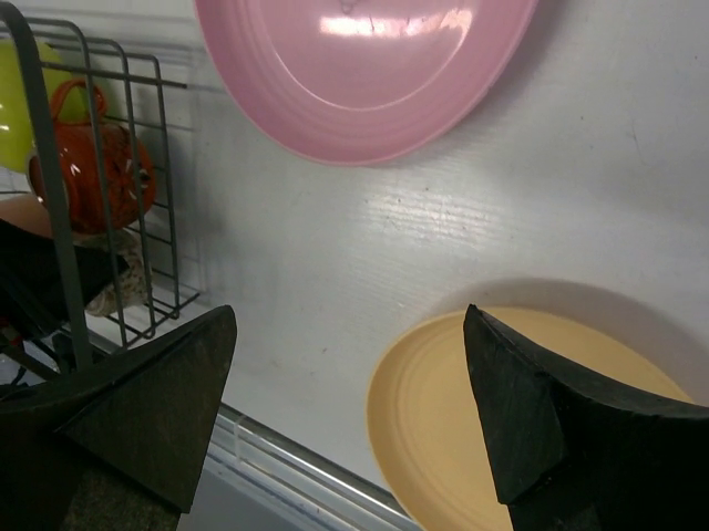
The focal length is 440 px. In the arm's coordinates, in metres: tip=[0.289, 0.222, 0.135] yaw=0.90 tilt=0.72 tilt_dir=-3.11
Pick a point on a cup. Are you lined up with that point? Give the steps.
Cup: pixel (74, 135)
Spot straight below the gripper: (463, 231)
Error right in the picture ≈ -0.252 m
Error up in the picture ≈ 0.050 m
Picture right, in the arm's axes = (cos(yaw), sin(yaw)) = (cos(0.90), sin(0.90)) = (0.622, 0.783)
Picture up, in the arm's axes = (-sin(yaw), cos(yaw)) = (-0.783, 0.622)
Move = error right × picture right + error up × picture up = -0.252 × (0.622, 0.783) + 0.050 × (-0.783, 0.622) = (-0.196, -0.166) m
New position = tip + move = (0.289, 0.222) + (-0.196, -0.166) = (0.093, 0.056) m
Length of the move = √((-0.196)² + (-0.166)²) = 0.257 m
Lined up (within 0.02 m)? 0.257 ≥ 0.02, so no
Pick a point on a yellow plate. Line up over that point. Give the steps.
Yellow plate: pixel (424, 430)
Spot straight below the gripper: (463, 231)
Error right in the picture ≈ -0.015 m
Error up in the picture ≈ -0.146 m
Picture right, in the arm's axes = (cos(yaw), sin(yaw)) = (cos(0.90), sin(0.90)) = (0.622, 0.783)
Picture up, in the arm's axes = (-sin(yaw), cos(yaw)) = (-0.783, 0.622)
Move = error right × picture right + error up × picture up = -0.015 × (0.622, 0.783) + (-0.146) × (-0.783, 0.622) = (0.105, -0.103) m
New position = tip + move = (0.289, 0.222) + (0.105, -0.103) = (0.394, 0.119) m
Length of the move = √(0.105² + (-0.103)²) = 0.147 m
Lined up before the move (within 0.02 m)? 0.147 ≥ 0.02, so no
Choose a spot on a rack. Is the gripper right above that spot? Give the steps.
Rack: pixel (114, 74)
Spot straight below the gripper: (463, 231)
Error right in the picture ≈ -0.232 m
Error up in the picture ≈ 0.089 m
Picture right, in the arm's axes = (cos(yaw), sin(yaw)) = (cos(0.90), sin(0.90)) = (0.622, 0.783)
Picture up, in the arm's axes = (-sin(yaw), cos(yaw)) = (-0.783, 0.622)
Move = error right × picture right + error up × picture up = -0.232 × (0.622, 0.783) + 0.089 × (-0.783, 0.622) = (-0.214, -0.126) m
New position = tip + move = (0.289, 0.222) + (-0.214, -0.126) = (0.075, 0.096) m
Length of the move = √((-0.214)² + (-0.126)²) = 0.248 m
Lined up (within 0.02 m)? 0.248 ≥ 0.02, so no
